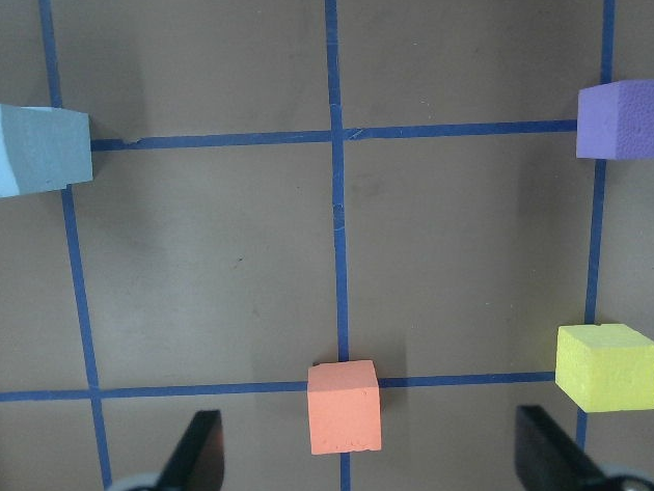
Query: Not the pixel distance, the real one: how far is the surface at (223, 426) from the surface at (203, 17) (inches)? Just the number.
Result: 15.0
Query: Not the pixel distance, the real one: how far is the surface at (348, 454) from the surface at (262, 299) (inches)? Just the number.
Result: 7.2
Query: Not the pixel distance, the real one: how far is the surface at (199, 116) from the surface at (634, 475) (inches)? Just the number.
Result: 21.9
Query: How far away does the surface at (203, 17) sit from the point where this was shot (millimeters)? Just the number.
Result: 408
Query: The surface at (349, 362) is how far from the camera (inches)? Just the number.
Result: 18.2
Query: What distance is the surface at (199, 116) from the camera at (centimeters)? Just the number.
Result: 42.4
